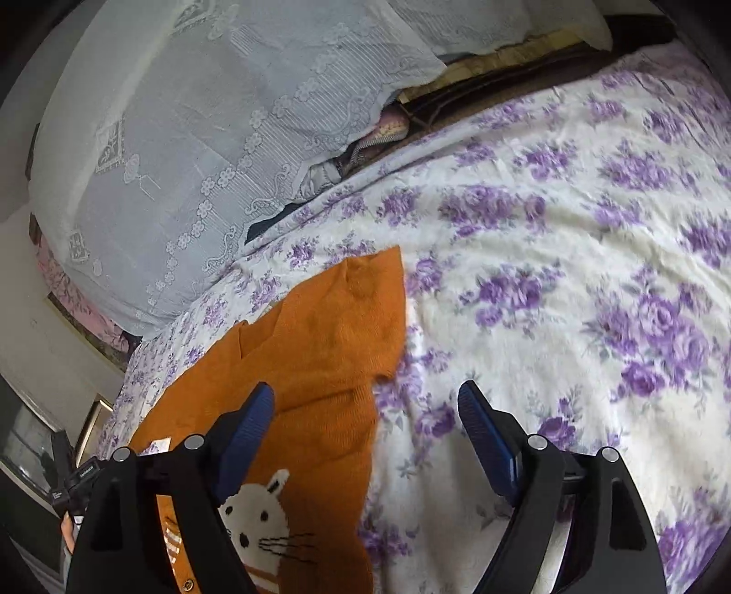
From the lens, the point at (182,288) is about 0.73 meters away.
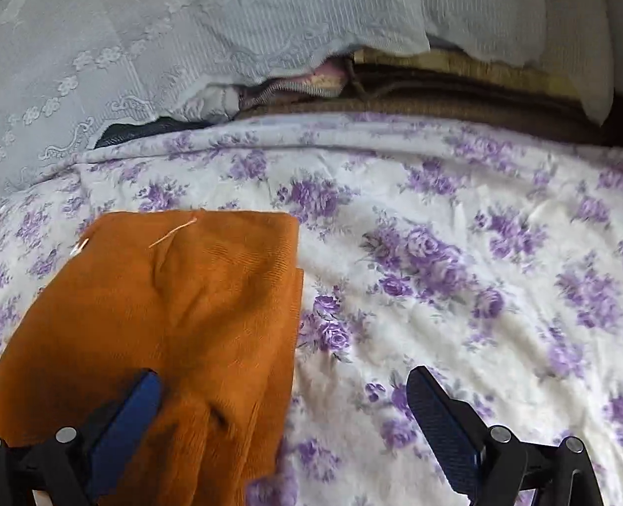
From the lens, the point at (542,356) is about 0.13 meters away.
